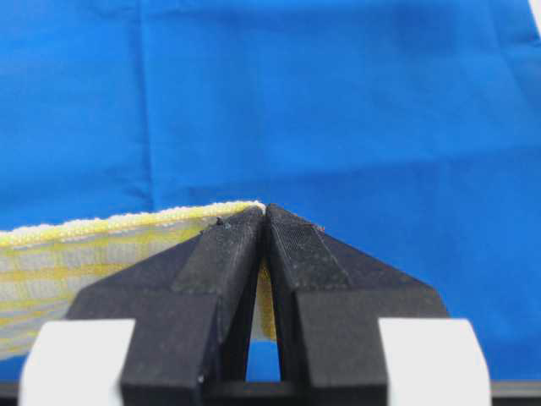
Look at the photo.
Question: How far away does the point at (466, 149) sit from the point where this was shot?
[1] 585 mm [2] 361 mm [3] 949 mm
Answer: 2

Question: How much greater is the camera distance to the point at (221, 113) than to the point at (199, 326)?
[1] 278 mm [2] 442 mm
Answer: 1

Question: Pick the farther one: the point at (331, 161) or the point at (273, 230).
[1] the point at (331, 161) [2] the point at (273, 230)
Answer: 1

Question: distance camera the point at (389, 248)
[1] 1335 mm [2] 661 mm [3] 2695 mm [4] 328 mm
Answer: 4

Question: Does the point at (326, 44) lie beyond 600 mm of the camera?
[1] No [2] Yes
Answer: 1

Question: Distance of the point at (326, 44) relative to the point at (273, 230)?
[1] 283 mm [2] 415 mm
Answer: 1

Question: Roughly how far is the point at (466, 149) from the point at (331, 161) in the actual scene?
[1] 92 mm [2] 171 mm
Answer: 1

